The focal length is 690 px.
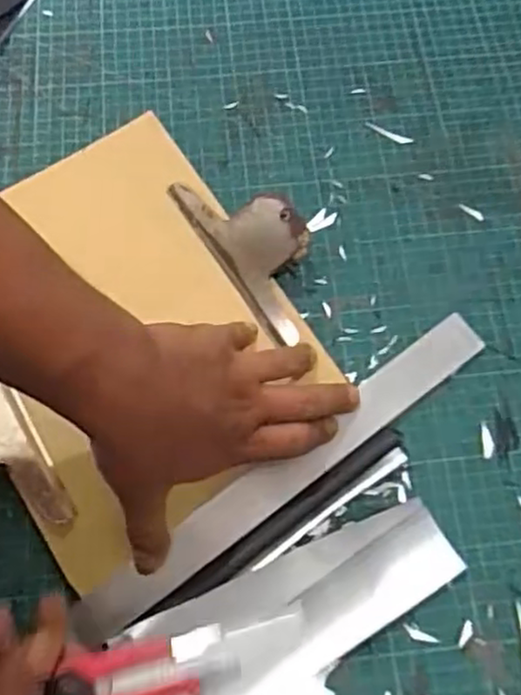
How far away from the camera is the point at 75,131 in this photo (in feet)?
1.649

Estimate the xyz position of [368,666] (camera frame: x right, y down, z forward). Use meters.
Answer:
(0.059, 0.174, 0.417)

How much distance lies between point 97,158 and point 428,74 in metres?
0.264

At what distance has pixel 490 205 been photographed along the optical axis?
1.607 ft

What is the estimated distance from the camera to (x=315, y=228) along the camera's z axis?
485 millimetres

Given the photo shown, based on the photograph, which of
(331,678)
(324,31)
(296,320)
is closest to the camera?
(331,678)

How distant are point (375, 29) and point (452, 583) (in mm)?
402

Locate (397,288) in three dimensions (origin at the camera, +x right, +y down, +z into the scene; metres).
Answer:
(0.093, -0.041, 0.474)

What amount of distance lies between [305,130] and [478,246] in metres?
0.151

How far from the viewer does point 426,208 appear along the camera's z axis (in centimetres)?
48.7

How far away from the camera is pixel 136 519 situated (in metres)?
0.384

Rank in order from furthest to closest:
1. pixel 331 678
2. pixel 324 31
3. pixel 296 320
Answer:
pixel 324 31 > pixel 296 320 > pixel 331 678

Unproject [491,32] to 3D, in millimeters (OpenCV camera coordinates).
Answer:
(186, -253, 531)

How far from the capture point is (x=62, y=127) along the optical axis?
50.3cm

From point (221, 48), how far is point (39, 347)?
0.344 meters

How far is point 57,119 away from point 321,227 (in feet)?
0.706

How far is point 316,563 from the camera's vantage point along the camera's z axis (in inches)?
16.82

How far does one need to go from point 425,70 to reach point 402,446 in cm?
29.0

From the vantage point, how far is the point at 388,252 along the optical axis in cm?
47.9

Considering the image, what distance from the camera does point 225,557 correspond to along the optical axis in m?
0.421

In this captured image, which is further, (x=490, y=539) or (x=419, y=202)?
(x=419, y=202)

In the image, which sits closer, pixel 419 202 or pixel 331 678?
pixel 331 678
